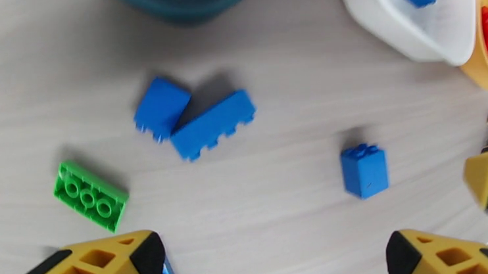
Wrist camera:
Looking at the green brick @ (89, 195) and the yellow bin @ (484, 68), the one lying closer to the gripper's fingertips is the green brick.
On the horizontal axis of the image, the gripper is positioned relative to the white bin @ (389, 25) on the left.
In this shot, the vertical image direction of the yellow bin @ (484, 68) with respect to the white bin @ (389, 25) is down.
